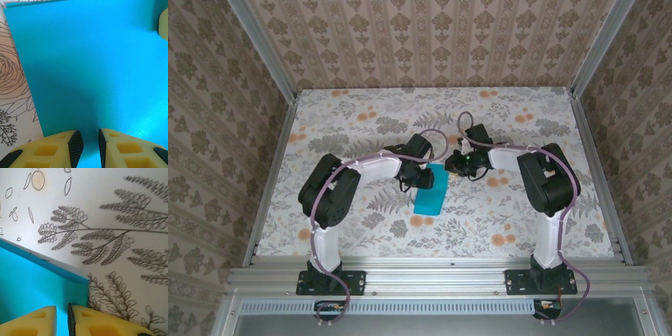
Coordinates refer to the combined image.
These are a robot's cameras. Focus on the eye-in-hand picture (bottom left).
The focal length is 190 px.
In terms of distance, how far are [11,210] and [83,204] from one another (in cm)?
5.1

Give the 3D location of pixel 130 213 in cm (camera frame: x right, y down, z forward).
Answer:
(1.6, -1.4, 6.7)

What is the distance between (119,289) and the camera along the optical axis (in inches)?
3.06

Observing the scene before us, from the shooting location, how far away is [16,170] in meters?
0.093

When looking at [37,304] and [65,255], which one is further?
[37,304]

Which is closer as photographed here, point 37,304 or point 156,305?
point 156,305

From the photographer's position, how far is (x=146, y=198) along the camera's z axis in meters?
0.063

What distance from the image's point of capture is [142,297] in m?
0.073

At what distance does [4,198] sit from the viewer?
106mm

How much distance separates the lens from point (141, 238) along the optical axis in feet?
0.221

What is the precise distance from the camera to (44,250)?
0.097 m

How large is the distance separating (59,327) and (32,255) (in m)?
0.043

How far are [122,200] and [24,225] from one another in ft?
0.192

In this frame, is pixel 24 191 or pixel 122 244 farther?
pixel 24 191

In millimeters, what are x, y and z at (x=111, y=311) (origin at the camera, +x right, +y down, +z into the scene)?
(11, 26, 83)

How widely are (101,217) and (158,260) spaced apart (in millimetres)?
26

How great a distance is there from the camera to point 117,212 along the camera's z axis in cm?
6.9

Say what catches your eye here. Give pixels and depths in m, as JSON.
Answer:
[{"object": "paper", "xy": [27, 281], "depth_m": 0.109}]
